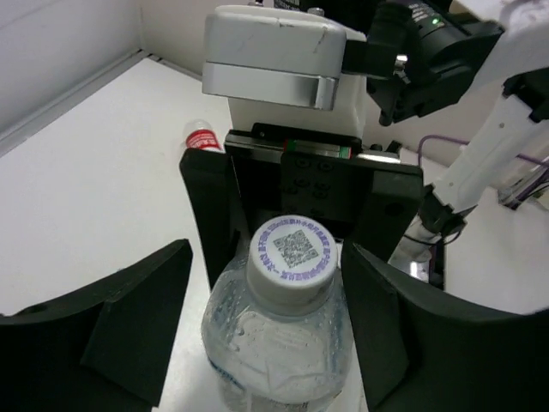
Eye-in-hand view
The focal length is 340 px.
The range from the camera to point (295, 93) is 3.9 in.
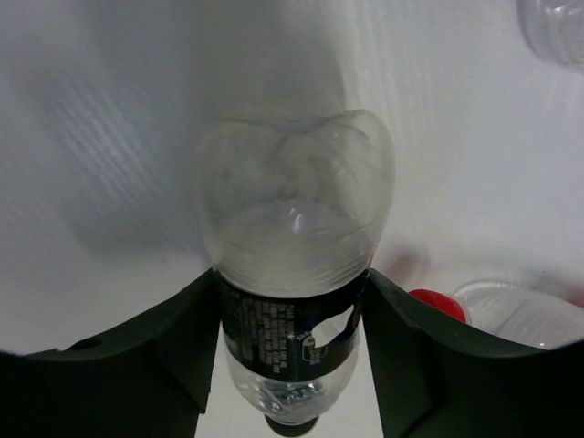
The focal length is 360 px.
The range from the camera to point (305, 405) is 5.0 in.
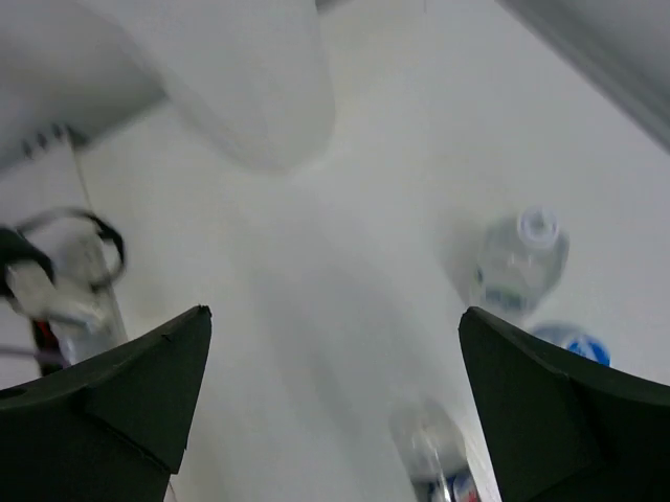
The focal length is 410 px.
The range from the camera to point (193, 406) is 5.2 in.
